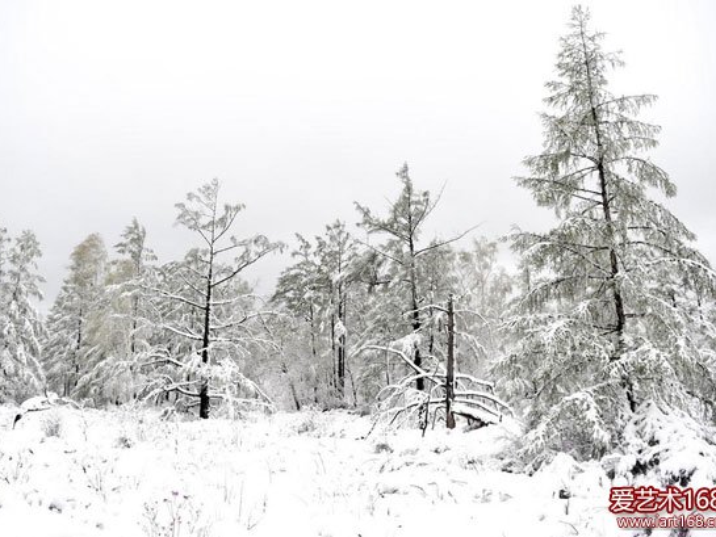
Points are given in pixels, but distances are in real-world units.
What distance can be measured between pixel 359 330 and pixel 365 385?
15.5 ft

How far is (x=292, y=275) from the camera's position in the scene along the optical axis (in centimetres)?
2591

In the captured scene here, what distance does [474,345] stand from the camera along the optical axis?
53.2ft

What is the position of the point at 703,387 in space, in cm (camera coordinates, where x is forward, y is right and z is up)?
(742, 602, -209)

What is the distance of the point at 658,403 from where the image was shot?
7.11 metres

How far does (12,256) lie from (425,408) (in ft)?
77.9

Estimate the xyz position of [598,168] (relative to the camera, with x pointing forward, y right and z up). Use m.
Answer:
(8.85, 5.00, 2.07)

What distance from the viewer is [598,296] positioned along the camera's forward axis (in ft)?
28.0

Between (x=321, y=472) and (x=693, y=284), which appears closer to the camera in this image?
(x=321, y=472)

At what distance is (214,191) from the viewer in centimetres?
1615

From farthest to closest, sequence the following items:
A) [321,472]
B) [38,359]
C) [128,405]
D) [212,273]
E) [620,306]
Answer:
[38,359] → [212,273] → [128,405] → [620,306] → [321,472]

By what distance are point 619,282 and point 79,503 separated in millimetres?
8834

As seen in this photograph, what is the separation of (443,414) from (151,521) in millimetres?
9120

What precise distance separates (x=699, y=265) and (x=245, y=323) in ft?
48.5

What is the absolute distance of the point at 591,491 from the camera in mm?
5523

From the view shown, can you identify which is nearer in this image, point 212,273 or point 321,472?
point 321,472

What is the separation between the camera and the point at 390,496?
18.2 feet

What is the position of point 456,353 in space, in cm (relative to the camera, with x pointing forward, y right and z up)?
(1724, 399, -347)

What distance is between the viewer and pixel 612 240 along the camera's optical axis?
8.25 meters

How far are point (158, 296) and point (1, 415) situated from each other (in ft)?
18.4

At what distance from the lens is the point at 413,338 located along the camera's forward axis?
47.6 ft

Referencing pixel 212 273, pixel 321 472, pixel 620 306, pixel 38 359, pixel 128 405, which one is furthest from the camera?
pixel 38 359

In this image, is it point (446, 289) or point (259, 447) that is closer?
point (259, 447)
